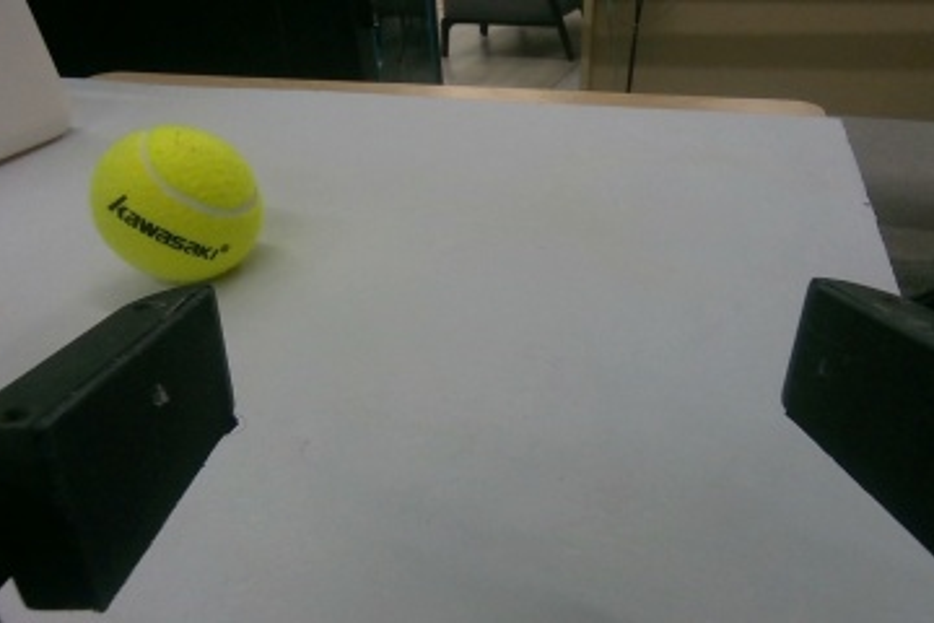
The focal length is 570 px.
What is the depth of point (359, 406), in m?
0.186
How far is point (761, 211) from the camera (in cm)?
26.5
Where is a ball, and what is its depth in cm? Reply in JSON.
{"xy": [177, 203], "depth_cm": 21.9}
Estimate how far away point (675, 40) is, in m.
1.743
